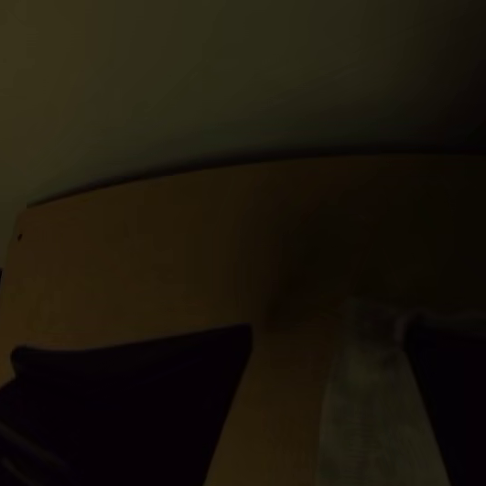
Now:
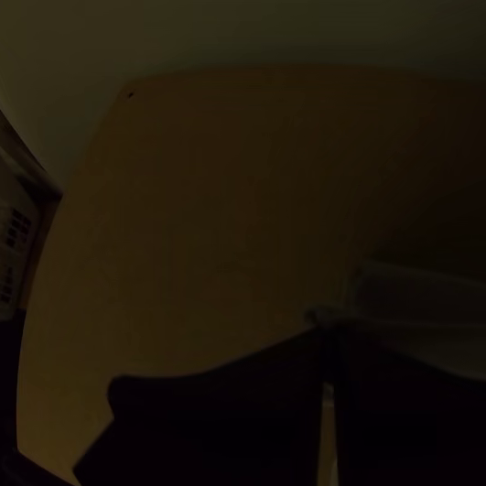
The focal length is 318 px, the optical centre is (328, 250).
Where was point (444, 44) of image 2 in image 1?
[417, 76]
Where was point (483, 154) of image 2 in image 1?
out of view
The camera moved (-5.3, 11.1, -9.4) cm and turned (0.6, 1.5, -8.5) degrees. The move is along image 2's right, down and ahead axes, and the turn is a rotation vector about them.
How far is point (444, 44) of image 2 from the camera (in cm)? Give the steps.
In image 1: (417, 76)
Lens distortion: too large to triangulate
Depth by eye ≈ 22.6 cm
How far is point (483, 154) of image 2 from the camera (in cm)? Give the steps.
In image 1: out of view, so can't triangulate
Depth by eye ≈ 21.2 cm
